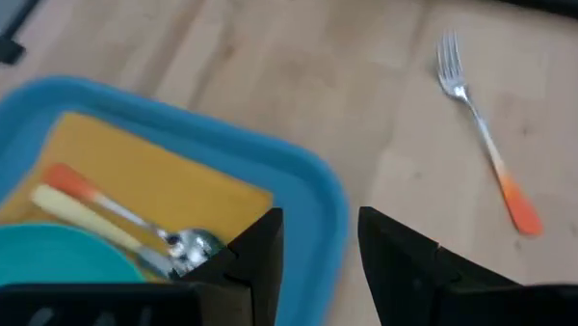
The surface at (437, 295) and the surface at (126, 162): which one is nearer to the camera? the surface at (437, 295)
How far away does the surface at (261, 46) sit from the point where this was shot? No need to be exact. 331 millimetres
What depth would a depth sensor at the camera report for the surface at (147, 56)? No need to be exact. 332 millimetres
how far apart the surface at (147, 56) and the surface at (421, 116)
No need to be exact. 290 millimetres
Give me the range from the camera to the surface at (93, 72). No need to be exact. 328 millimetres
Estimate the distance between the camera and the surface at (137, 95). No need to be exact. 295 millimetres
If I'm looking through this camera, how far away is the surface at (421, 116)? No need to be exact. 300 millimetres
